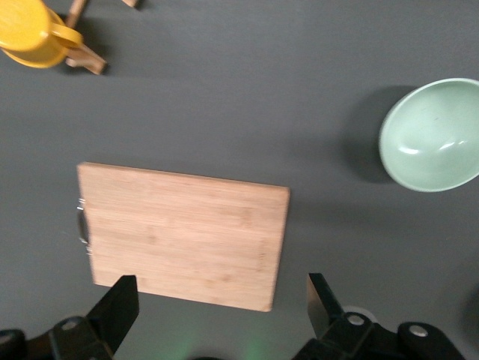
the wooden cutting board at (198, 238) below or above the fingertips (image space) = Above
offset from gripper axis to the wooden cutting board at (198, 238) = Left 6.1 cm, down 5.5 cm
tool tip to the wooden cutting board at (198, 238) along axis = 30.7 cm
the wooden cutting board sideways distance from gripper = Left 6.1 cm
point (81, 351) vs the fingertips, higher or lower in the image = Lower
